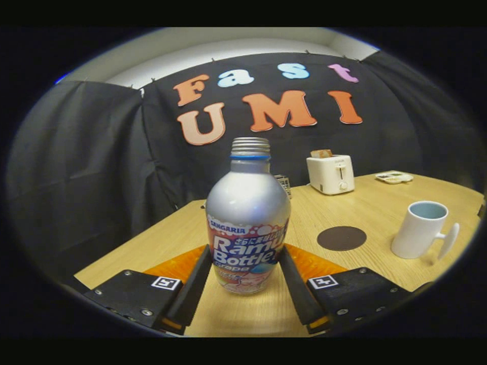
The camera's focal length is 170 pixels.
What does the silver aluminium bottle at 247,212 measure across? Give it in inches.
2 inches
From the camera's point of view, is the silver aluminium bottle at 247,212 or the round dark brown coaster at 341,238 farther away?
the round dark brown coaster
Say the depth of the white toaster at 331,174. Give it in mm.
533 millimetres
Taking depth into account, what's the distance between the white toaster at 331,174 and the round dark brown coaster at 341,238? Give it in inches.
13 inches
